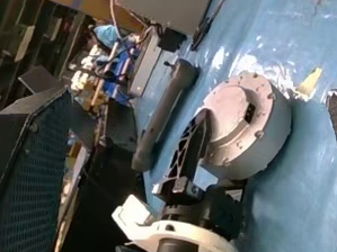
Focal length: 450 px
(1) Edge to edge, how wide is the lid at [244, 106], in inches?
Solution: 3.4 inches
